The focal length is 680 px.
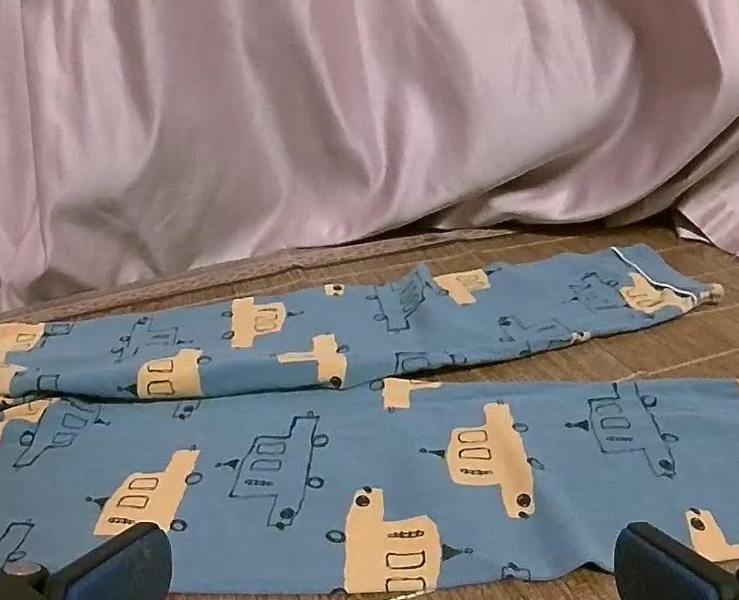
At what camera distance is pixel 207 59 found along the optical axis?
1.840 feet

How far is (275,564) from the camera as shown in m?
0.267

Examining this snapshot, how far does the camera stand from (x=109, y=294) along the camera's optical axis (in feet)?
1.926

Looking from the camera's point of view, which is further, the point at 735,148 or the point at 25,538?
the point at 735,148

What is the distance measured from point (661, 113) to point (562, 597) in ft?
1.582

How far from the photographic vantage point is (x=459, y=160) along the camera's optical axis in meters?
0.620

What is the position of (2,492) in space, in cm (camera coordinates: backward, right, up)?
(-33.2, -20.7, -10.3)

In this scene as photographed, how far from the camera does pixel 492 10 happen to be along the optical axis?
582 millimetres

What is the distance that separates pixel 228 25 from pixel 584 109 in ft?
1.077

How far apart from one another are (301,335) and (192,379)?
0.316 feet

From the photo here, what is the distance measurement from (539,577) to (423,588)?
1.76 inches

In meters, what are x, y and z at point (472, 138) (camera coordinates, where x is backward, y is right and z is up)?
(-0.611, 0.093, 0.149)

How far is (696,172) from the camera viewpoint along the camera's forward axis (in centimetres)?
58.7

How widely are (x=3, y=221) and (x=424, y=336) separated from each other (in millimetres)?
418

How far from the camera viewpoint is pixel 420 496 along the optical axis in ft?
0.976

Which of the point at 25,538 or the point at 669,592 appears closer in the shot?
the point at 669,592

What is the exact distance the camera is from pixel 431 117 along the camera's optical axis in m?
0.615

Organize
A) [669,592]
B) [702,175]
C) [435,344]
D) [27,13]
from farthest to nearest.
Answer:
[702,175] > [27,13] > [435,344] > [669,592]

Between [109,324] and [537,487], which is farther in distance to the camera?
[109,324]

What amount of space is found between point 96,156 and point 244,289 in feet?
0.575

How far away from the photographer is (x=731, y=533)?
241 millimetres

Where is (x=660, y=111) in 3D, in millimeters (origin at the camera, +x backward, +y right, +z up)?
(-567, 262, 177)

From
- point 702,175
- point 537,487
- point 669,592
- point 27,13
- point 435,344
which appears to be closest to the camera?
point 669,592
